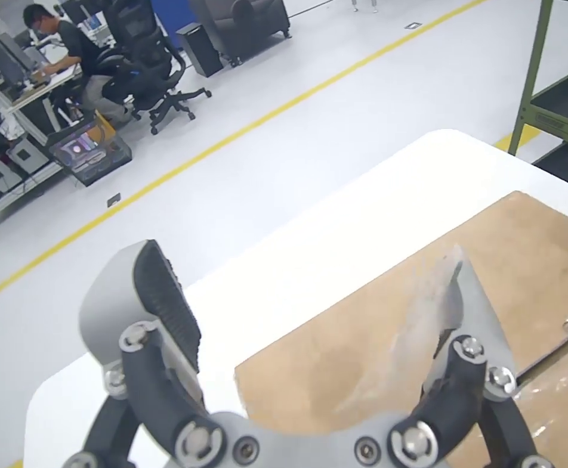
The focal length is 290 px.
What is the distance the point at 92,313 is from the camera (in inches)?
3.47

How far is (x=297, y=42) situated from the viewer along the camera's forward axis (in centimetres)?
317.6

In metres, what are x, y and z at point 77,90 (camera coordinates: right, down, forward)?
(-1.867, -1.296, 2.701)

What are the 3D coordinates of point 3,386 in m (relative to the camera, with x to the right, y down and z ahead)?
(-1.494, 0.804, 1.471)

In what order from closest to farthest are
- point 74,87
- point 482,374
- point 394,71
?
point 482,374, point 394,71, point 74,87

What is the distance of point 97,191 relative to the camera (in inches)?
98.60

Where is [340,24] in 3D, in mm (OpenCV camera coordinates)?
(618, -2299, 3118)

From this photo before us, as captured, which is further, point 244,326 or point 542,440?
point 244,326

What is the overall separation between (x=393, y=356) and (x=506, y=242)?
13.6cm

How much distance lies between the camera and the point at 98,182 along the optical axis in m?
2.610

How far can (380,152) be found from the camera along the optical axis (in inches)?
61.96

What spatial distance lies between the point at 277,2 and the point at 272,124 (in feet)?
6.628

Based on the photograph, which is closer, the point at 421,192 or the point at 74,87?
the point at 421,192

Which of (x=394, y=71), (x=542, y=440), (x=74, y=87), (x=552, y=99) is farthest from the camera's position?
(x=74, y=87)

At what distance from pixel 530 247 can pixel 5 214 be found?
4.109 metres

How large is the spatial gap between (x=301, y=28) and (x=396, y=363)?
4.150 metres

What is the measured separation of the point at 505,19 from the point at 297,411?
3.181m

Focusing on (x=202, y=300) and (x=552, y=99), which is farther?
(x=552, y=99)

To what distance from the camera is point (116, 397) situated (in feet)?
0.262

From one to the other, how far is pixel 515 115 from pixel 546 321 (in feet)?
5.714

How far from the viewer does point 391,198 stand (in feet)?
1.674

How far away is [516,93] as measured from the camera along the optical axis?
149.3 centimetres

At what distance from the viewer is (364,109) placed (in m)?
1.898
